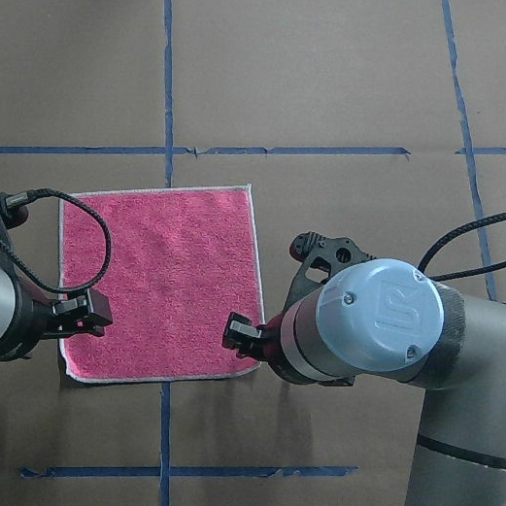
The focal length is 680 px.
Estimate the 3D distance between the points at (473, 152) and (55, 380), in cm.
60.9
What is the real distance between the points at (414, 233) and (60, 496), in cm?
52.8
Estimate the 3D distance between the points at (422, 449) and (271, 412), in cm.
29.0
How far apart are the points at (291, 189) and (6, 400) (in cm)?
43.7
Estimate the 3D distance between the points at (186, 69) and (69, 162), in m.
0.211
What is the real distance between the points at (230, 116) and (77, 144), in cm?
21.0
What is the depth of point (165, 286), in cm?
82.6
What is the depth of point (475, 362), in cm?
48.3
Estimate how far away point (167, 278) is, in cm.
83.2
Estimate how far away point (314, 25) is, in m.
0.972
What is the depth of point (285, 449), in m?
0.766
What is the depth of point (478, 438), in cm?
47.9
